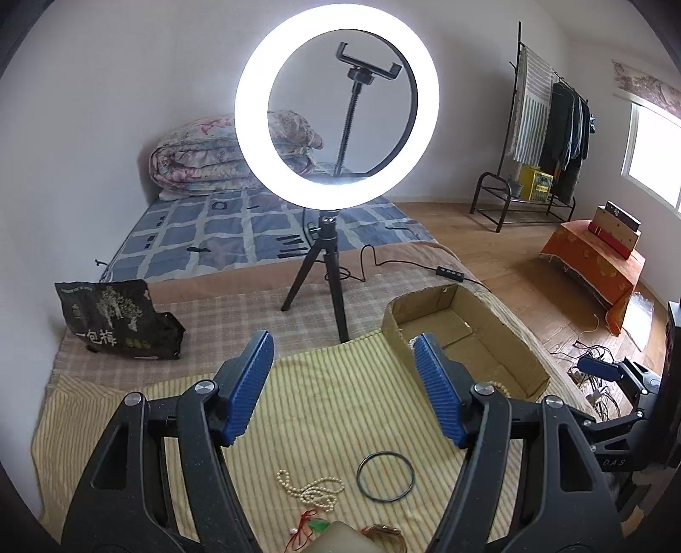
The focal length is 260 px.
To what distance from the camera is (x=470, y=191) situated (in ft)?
6.739

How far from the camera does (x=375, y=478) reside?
0.764 ft

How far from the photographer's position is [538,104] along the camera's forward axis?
127.1 centimetres

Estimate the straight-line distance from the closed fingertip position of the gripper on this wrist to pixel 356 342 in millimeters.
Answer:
301

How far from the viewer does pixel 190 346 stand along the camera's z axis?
0.367 metres

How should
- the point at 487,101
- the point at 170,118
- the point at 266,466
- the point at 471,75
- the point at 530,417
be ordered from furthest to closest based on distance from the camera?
the point at 487,101
the point at 471,75
the point at 170,118
the point at 266,466
the point at 530,417

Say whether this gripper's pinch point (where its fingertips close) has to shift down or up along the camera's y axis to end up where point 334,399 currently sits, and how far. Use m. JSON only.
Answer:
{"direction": "down", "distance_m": 0.144}

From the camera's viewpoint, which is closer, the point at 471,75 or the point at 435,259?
the point at 435,259

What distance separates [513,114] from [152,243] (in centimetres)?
217.6

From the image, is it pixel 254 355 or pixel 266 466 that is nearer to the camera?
pixel 254 355

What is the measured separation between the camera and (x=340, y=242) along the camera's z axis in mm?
704

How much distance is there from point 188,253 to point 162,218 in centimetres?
34.3

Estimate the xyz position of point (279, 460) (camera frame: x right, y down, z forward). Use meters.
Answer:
(-0.074, 0.231, 0.244)

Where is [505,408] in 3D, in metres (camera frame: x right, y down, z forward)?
(0.049, 0.042, 0.059)

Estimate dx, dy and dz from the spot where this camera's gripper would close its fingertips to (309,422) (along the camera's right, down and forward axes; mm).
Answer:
(-41, 165, 165)

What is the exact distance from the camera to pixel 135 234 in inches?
27.39

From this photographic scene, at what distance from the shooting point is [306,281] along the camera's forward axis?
0.536 metres

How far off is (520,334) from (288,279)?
0.494 metres

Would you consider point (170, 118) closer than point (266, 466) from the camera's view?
No

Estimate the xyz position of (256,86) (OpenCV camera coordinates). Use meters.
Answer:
(-0.076, -0.162, 0.185)

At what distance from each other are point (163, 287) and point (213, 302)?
0.141 m

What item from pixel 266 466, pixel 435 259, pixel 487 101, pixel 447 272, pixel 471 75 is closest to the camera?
pixel 266 466

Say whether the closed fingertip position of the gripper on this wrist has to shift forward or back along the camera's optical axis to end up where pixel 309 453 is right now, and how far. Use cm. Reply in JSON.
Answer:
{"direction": "forward", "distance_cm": 12.5}

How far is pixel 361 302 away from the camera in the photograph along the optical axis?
1.629 feet

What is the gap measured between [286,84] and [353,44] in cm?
48.7

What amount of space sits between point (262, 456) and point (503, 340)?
40.1 cm

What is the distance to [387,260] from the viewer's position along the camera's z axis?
62.2 centimetres
